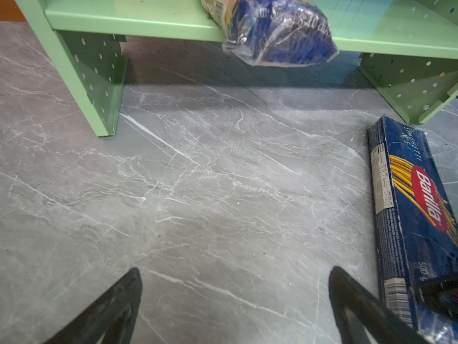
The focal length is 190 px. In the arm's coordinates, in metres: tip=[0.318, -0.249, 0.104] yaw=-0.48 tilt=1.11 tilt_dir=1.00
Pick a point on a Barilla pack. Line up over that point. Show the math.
Barilla pack: pixel (421, 250)
Where the gripper would land: (215, 297)
Gap right in the image ~ 0.186 m
Gap up in the image ~ 0.034 m
Image right, in the arm's axes = (cos(yaw), sin(yaw)) = (cos(-0.48), sin(-0.48)) = (0.887, -0.462)
Image up, in the arm's axes = (-sin(yaw), cos(yaw)) = (0.462, 0.887)
Move = gap right * image right + gap up * image up = 0.186 * (0.887, -0.462) + 0.034 * (0.462, 0.887) = (0.181, -0.056) m
New position = tip + move = (0.318, -0.249) + (0.181, -0.056) = (0.499, -0.305) m
Distance to move = sqrt(0.181**2 + (-0.056)**2) = 0.189 m
Lined up before the move (within 0.02 m)? 0.189 >= 0.02, so no
